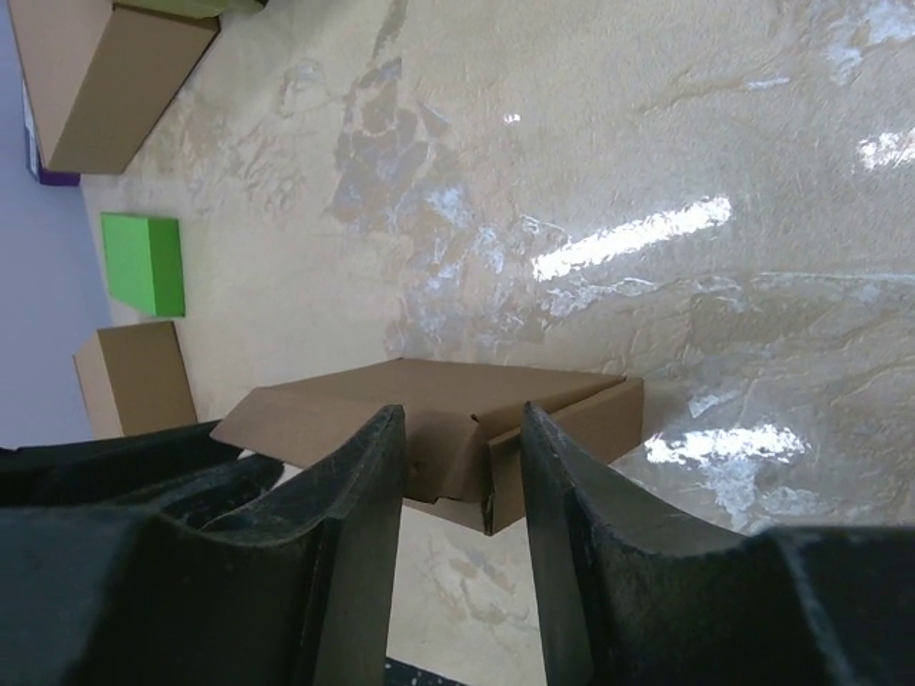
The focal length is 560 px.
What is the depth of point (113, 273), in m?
0.528
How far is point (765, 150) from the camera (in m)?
0.161
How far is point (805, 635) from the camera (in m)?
0.031
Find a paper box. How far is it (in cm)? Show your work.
Position in the image: (140, 246)
Edge pixels: (140, 215), (145, 312)
Size in pixels = √((145 - 140)² + (312 - 215)²) = 97 px
Actual size ≈ 8.2 cm
Depth = focal length · actual size / size in pixels = 560 · 8.2 / 97 = 47.3 cm
